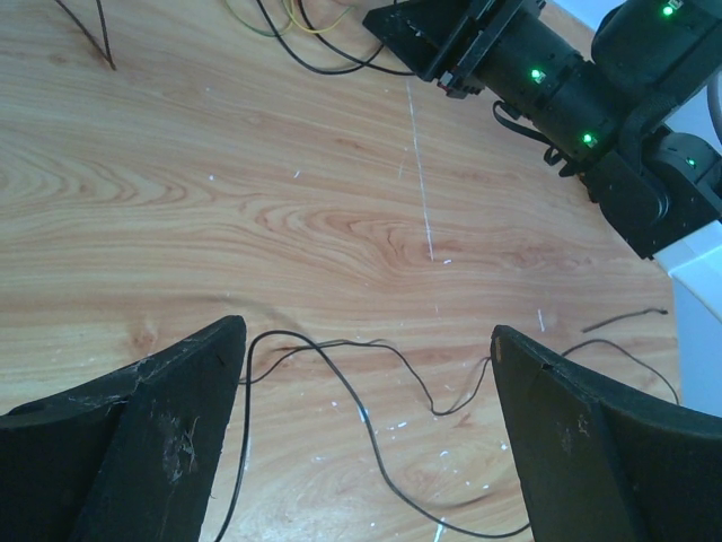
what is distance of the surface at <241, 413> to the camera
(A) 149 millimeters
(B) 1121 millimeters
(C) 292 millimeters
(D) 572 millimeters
(C) 292 millimeters
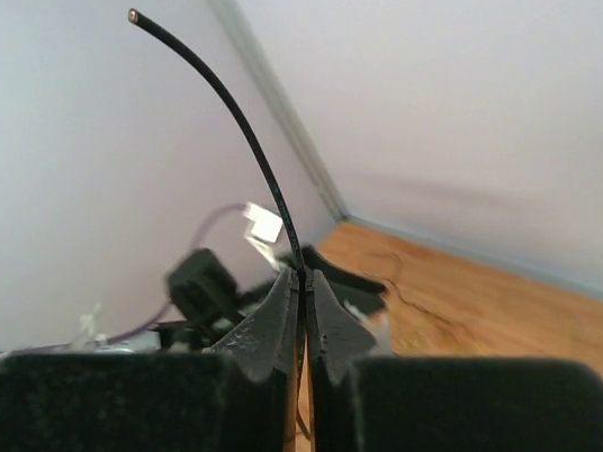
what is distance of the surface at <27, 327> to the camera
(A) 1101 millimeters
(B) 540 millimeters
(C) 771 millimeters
(C) 771 millimeters
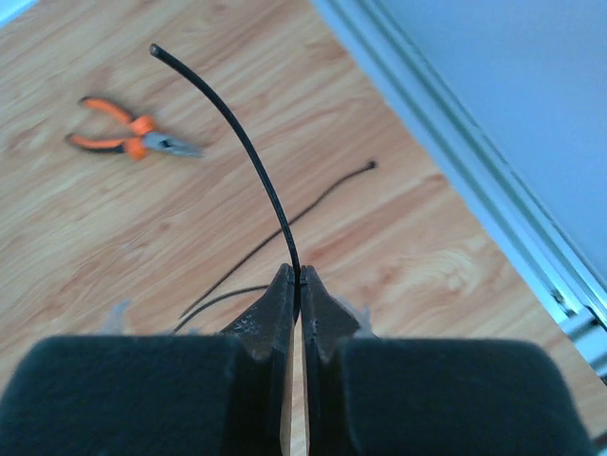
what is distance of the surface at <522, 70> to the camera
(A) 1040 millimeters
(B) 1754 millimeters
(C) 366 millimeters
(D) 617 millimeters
(C) 366 millimeters
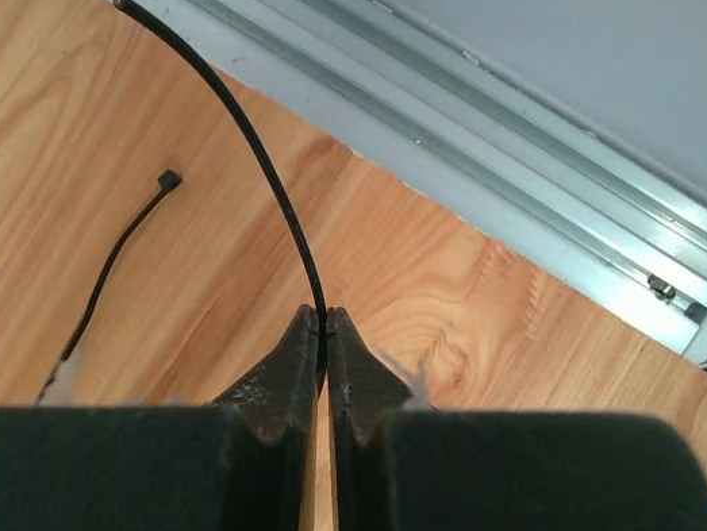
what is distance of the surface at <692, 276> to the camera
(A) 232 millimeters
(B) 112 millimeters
(A) 232 millimeters
